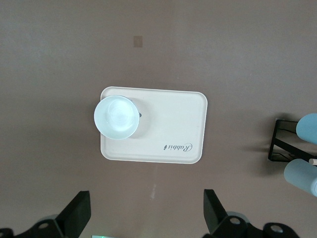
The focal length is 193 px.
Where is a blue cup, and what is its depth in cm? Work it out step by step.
Position in the image: (308, 128)
Endpoints: (306, 115), (306, 141)
Span in the image = 141 - 115 = 26 px
True span ≈ 6.5 cm
Distance from the camera = focal length × true span / span in the image = 193 × 6.5 / 26 = 48.2 cm
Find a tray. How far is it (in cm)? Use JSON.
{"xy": [173, 124], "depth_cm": 57.1}
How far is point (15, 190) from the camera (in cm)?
60.6
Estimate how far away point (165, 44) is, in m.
0.526
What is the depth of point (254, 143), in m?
0.591
